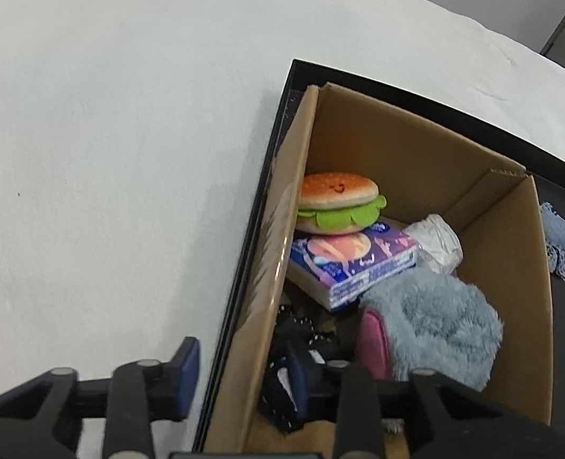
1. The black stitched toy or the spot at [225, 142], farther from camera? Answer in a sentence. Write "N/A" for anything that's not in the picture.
Between the black stitched toy and the spot at [225, 142], the greater distance from the camera belongs to the spot at [225, 142].
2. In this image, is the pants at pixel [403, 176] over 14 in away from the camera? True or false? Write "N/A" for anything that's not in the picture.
N/A
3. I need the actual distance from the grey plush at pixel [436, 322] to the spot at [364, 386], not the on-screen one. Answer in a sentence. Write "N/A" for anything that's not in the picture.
A string stretched from the grey plush at pixel [436, 322] to the spot at [364, 386] would measure 4.2 in.
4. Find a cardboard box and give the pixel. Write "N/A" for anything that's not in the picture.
[509, 270]
